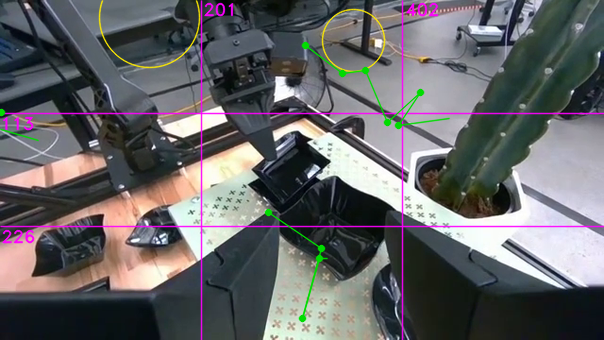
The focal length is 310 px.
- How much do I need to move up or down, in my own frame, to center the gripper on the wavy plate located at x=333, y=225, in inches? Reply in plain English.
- Roughly 3.8 in down.
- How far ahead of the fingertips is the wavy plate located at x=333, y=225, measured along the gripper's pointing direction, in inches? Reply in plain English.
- 6.2 in forward.
